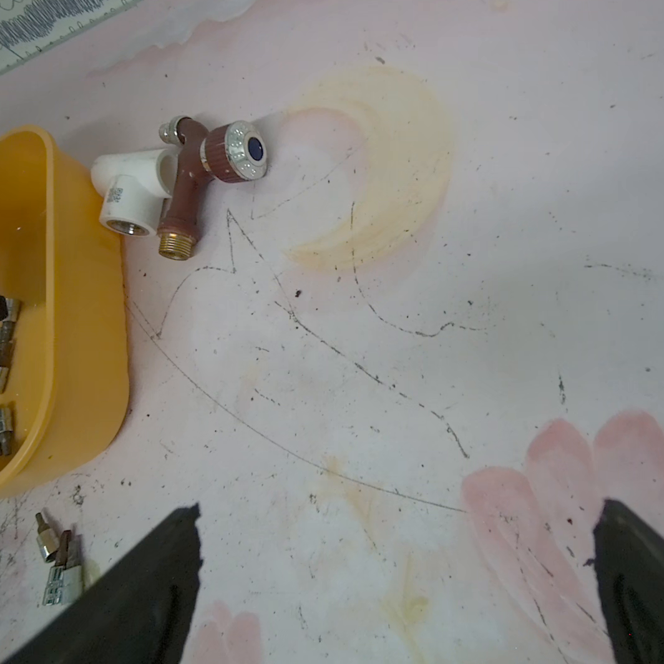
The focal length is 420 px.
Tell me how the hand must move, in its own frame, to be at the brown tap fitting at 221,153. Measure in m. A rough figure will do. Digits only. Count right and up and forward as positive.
(-0.12, 0.04, 0.23)
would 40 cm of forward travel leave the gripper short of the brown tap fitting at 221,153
Nope.
